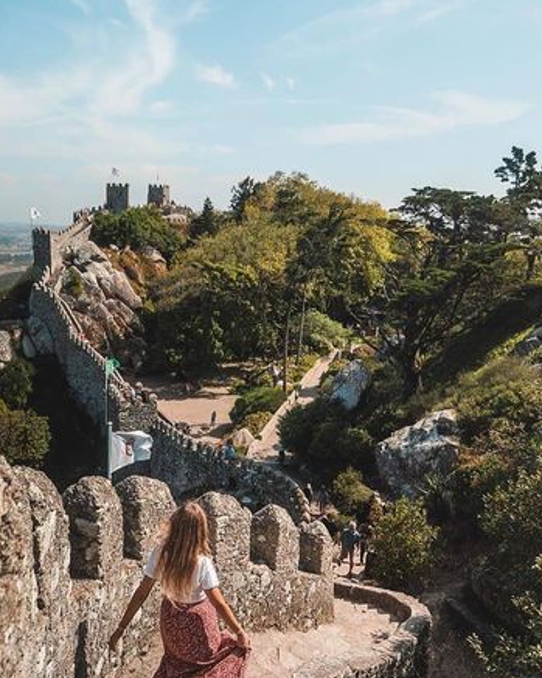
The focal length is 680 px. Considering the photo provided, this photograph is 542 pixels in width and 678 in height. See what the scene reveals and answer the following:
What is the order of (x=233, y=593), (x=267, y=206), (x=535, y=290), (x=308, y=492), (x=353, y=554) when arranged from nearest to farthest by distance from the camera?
(x=233, y=593) < (x=353, y=554) < (x=308, y=492) < (x=535, y=290) < (x=267, y=206)

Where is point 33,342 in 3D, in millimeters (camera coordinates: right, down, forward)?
(-12473, 198, 35081)

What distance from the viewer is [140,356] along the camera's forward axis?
3783 cm

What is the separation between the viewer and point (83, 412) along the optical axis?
3172 centimetres

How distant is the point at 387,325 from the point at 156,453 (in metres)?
10.5

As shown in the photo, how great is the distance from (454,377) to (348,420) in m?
4.87

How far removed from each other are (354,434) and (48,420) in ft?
51.4

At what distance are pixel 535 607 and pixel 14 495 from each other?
6.08m

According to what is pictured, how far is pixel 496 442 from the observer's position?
54.1 ft

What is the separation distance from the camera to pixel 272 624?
7.66m

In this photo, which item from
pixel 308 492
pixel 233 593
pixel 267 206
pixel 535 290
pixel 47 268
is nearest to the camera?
pixel 233 593

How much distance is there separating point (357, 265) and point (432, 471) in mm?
24712

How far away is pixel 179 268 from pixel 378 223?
14548mm

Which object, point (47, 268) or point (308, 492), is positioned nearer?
point (308, 492)

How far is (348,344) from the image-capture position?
39844mm

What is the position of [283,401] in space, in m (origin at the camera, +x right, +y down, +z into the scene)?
(0.54, 2.80, 30.07)

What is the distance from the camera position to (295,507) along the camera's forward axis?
19.0 metres

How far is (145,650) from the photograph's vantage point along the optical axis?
18.4 ft

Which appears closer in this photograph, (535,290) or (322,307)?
(535,290)

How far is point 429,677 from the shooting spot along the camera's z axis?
954 centimetres

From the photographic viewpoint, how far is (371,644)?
310 inches

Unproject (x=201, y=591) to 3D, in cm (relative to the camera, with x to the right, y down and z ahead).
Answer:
(-45, 164, 428)
